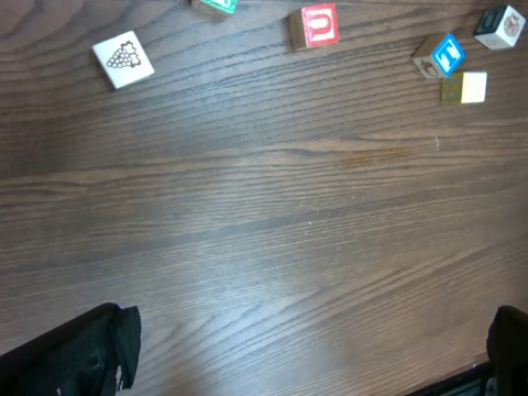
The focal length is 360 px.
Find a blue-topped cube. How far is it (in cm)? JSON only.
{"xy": [438, 56], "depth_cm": 33.7}
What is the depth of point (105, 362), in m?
0.09
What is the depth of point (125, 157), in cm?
29.3
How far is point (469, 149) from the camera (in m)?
0.42
